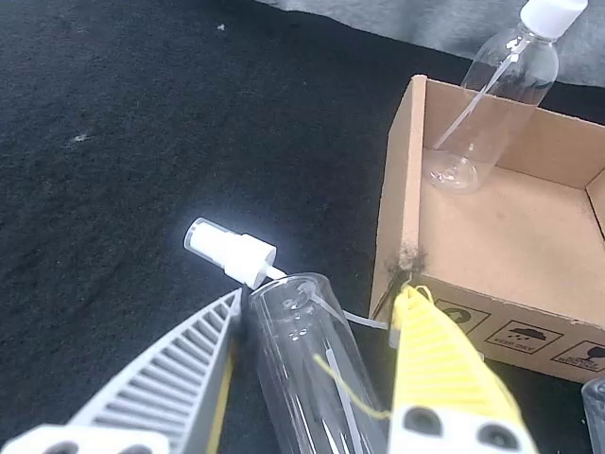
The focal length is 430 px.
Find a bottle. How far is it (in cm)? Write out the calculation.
Pixel: (515, 65)
Edges: (469, 68), (535, 107)
Span in the image = sqrt((535 - 469)**2 + (107 - 68)**2) = 77 px
Physical span ~ 4.3 cm
Depth = focal length * physical span / span in the image = 430 * 4.3 / 77 = 24.0 cm
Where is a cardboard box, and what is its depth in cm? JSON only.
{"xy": [513, 250], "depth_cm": 26.5}
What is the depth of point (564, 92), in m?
0.39
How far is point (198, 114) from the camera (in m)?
0.30
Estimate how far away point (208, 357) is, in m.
0.10
